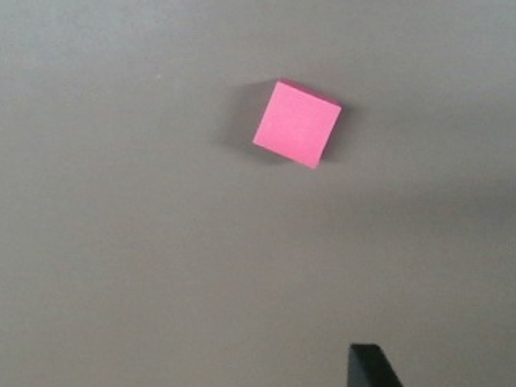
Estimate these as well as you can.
A gripper closing on the pink block at column 299, row 118 needs an opening of about 58 mm.
The pink block at column 299, row 118 has a depth from the camera of 537 mm.
